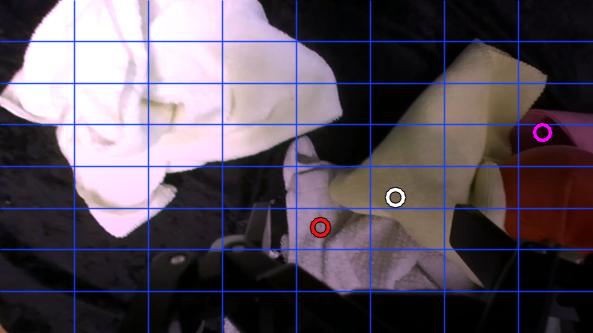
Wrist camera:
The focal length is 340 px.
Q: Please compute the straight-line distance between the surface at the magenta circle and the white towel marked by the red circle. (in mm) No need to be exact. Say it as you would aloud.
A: One hundred seventy-nine millimetres.
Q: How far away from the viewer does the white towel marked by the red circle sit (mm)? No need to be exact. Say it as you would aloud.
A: Two hundred sixty-five millimetres.
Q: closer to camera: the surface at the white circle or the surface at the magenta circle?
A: The surface at the white circle.
